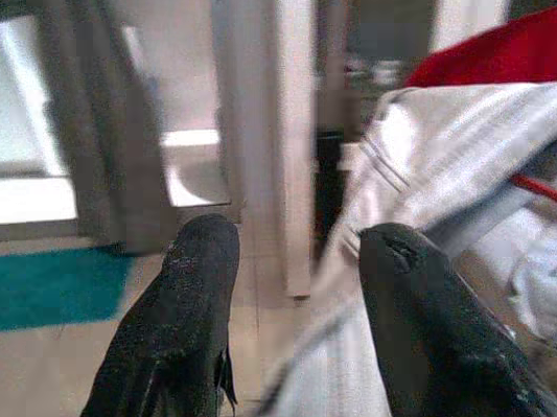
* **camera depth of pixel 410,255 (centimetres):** 8
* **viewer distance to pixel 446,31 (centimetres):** 81
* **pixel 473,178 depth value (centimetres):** 21
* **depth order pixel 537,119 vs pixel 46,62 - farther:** pixel 46,62
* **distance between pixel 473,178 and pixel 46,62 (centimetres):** 110
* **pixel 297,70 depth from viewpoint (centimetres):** 84
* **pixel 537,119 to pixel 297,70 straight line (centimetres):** 68
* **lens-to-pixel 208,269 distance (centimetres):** 7
